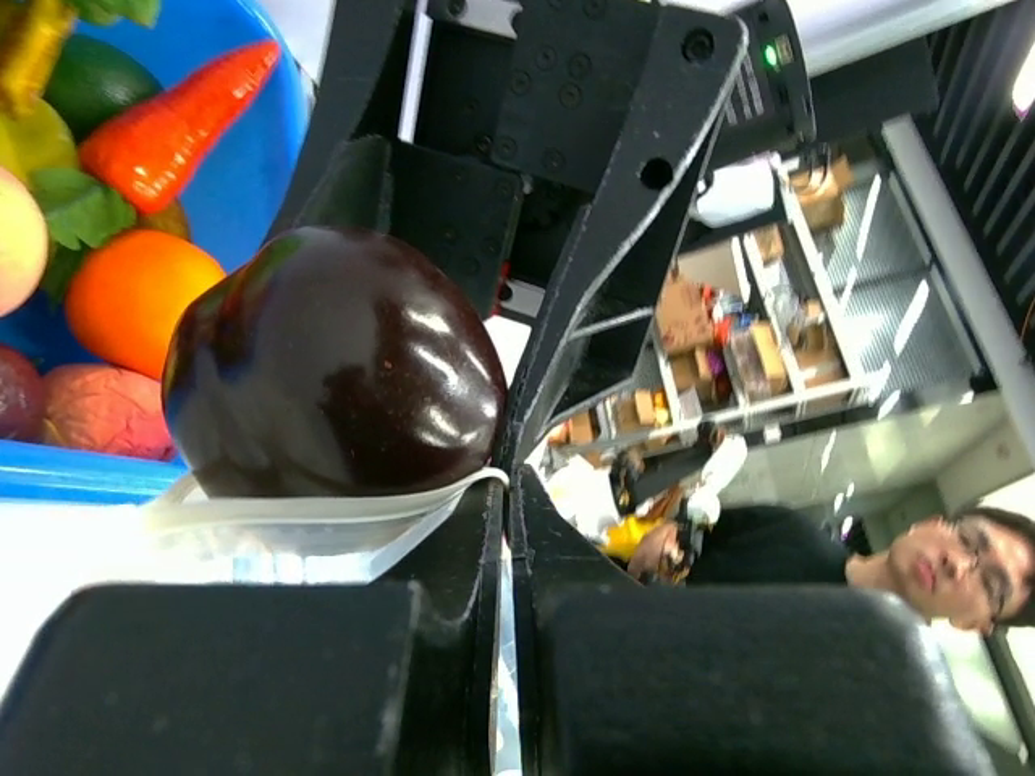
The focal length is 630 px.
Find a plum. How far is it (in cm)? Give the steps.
Position in the image: (335, 371)
Edges: (334, 230), (334, 495)
Size in pixels = 495 - 230 = 265 px
Physical size ≈ 5.1 cm
Depth = focal length * physical size / size in pixels = 630 * 5.1 / 265 = 12.1 cm
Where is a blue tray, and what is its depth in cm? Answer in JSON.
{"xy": [232, 201], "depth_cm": 37.5}
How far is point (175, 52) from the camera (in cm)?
35.9
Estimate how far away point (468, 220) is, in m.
0.197
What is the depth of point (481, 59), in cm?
19.0
